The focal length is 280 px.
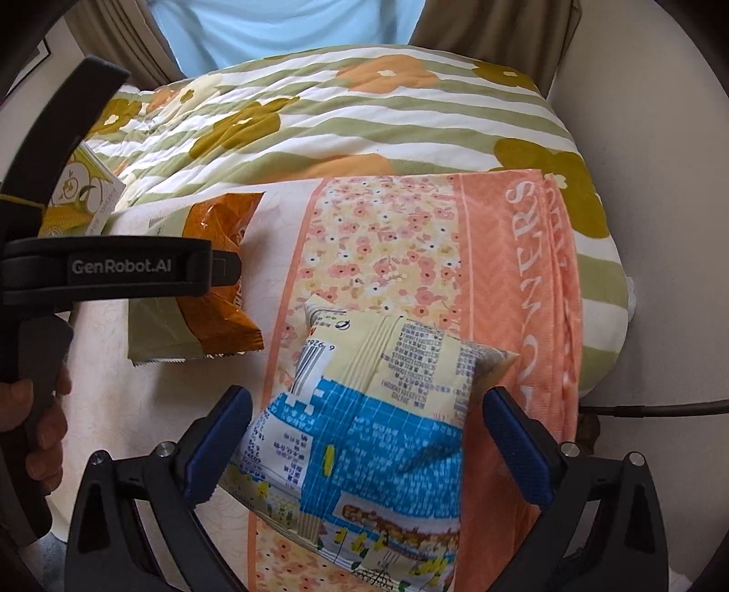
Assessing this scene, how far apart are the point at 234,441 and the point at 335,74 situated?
0.877 meters

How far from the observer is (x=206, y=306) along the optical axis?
0.398 ft

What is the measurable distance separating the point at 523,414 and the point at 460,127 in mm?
582

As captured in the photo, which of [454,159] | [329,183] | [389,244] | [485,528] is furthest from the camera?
[454,159]

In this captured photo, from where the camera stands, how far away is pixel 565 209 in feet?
0.451

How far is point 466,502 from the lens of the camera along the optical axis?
0.367 ft

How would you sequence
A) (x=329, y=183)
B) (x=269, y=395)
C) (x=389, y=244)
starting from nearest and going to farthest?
(x=269, y=395) < (x=389, y=244) < (x=329, y=183)

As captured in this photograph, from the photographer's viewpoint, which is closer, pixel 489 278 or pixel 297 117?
pixel 489 278

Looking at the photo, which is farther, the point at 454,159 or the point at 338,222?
the point at 454,159

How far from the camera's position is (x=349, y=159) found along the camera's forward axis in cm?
44.7

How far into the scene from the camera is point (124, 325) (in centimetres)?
16.7

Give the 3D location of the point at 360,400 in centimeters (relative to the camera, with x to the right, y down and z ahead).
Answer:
(-0.2, 2.9, 8.7)

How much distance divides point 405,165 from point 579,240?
322 mm

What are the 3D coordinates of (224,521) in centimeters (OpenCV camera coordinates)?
(-8.7, 13.1, 12.0)

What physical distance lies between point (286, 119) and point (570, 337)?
26.43 inches

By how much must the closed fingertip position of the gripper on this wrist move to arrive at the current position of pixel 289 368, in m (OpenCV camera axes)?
(-0.044, -0.003, 0.023)

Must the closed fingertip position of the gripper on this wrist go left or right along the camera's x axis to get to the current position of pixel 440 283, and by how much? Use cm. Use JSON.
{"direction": "right", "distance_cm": 4.4}

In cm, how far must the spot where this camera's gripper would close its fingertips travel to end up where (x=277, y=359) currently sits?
5.8

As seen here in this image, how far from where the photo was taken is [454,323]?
0.155 m

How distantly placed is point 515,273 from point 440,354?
94 millimetres

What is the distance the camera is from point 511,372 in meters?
0.126

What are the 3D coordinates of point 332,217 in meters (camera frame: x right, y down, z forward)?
(-0.023, -0.064, 0.186)

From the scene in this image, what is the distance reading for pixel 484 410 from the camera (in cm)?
10.5

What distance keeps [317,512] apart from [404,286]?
0.419 ft

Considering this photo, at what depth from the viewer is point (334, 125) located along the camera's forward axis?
1.571 feet

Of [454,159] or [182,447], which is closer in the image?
[182,447]

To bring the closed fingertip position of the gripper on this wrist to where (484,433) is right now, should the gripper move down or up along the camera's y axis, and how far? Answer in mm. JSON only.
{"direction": "down", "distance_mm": 25}
